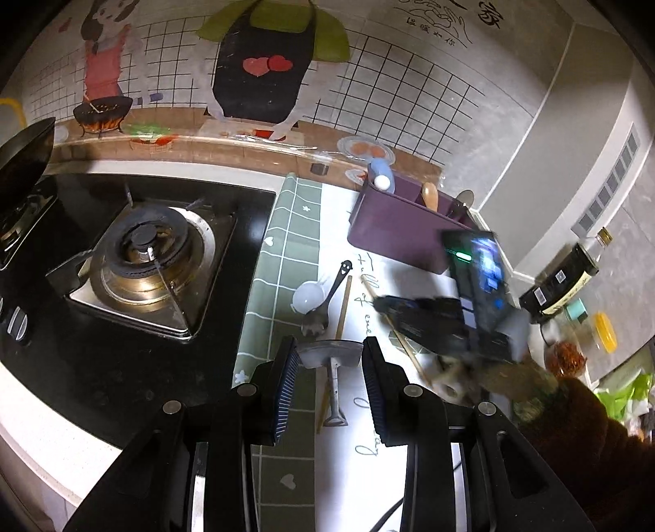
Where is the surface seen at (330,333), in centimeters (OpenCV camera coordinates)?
(0.3, 6.4, 28.0)

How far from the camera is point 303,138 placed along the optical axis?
418 mm

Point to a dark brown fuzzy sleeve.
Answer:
(581,429)

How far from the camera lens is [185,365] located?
20.2cm

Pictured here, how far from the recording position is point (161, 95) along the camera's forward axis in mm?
309

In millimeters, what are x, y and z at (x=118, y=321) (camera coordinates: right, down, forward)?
(-226, 48, 198)

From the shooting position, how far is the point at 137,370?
17.9 centimetres

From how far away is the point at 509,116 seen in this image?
33.6cm

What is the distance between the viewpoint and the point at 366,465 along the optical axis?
7.54 inches

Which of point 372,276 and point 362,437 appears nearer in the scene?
point 362,437

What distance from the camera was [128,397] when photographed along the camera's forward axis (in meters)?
0.159

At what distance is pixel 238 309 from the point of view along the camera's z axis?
25.9 cm

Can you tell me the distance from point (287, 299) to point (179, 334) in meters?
0.129

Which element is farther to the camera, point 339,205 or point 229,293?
point 339,205

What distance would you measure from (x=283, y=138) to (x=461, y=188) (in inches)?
15.59

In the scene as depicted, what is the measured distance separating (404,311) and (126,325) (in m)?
0.294

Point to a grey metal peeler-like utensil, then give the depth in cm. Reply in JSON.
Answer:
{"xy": [333, 360], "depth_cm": 12.8}

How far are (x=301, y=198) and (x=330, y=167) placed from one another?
0.094m

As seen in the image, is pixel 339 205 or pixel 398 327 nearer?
pixel 398 327
